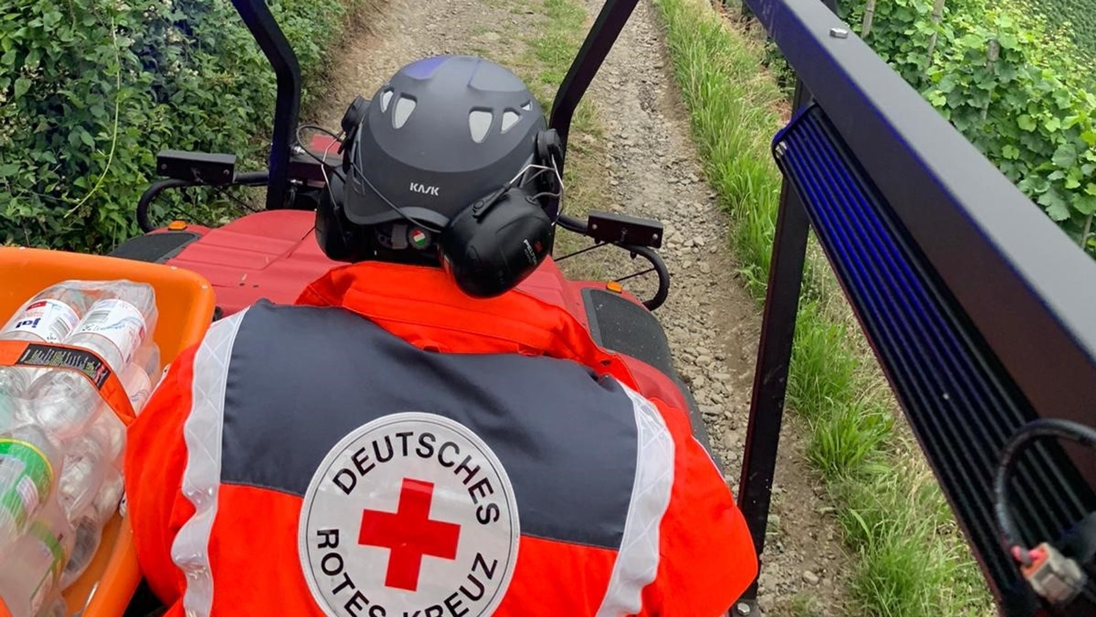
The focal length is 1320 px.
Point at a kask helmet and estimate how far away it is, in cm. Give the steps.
Pixel: (440, 142)
Opposite edges: (345, 192), (532, 93)
Size in pixels = sqrt((532 - 345)^2 + (192 - 93)^2) = 212 px
Actual size ≈ 22.7 cm
Distance from the camera = focal length * actual size / size in pixels = 1320 * 22.7 / 212 = 141.3 cm
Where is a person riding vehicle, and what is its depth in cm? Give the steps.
Pixel: (427, 407)
Opposite edges: (213, 324), (747, 535)
Size in pixels = sqrt((747 - 213)^2 + (535 - 324)^2) = 574 px
Actual size ≈ 56.4 cm
Distance from the camera = focal length * actual size / size in pixels = 1320 * 56.4 / 574 = 129.7 cm
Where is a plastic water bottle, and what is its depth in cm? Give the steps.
Pixel: (106, 341)
Opposite edges: (46, 431), (145, 284)
Size in pixels = sqrt((145 - 46)^2 + (431 - 284)^2) = 177 px
Actual size ≈ 21.8 cm
Distance from the camera = focal length * actual size / size in pixels = 1320 * 21.8 / 177 = 162.6 cm
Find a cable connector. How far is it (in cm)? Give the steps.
Pixel: (1053, 574)
Opposite edges: (1028, 554), (1079, 593)
Size in pixels = sqrt((1079 - 1028)^2 + (593 - 554)^2) = 64 px
Actual size ≈ 3.8 cm
Distance from the camera = focal length * actual size / size in pixels = 1320 * 3.8 / 64 = 78.4 cm
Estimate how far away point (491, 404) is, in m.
1.284
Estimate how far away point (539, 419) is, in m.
1.283
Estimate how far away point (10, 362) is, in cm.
155.6
